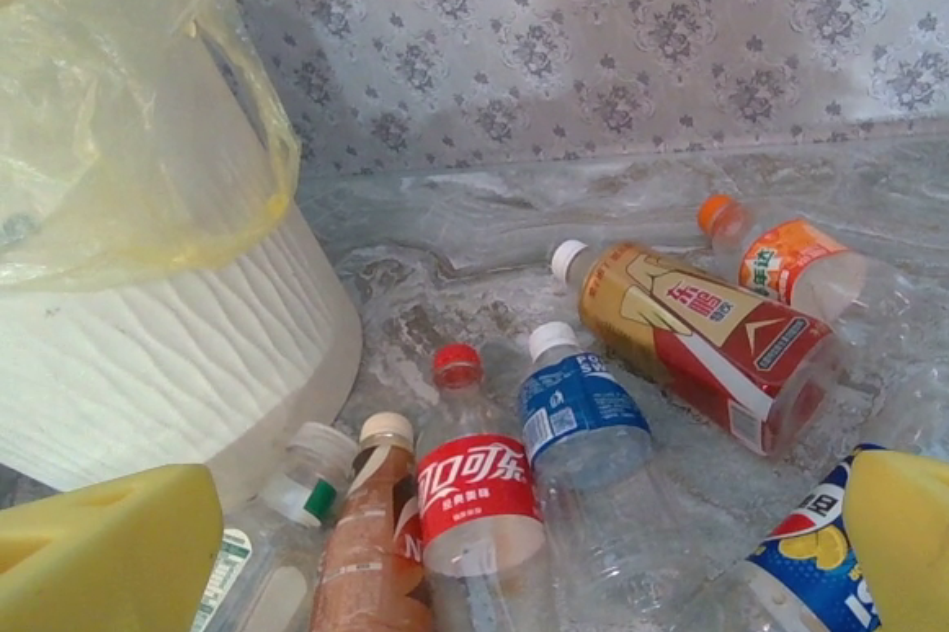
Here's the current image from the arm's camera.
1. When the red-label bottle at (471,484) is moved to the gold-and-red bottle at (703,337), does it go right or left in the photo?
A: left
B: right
B
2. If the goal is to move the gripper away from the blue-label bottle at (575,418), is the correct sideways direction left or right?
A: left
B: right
A
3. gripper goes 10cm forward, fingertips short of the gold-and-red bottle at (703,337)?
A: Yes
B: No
A
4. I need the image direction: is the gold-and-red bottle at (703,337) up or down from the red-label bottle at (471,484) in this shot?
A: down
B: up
B
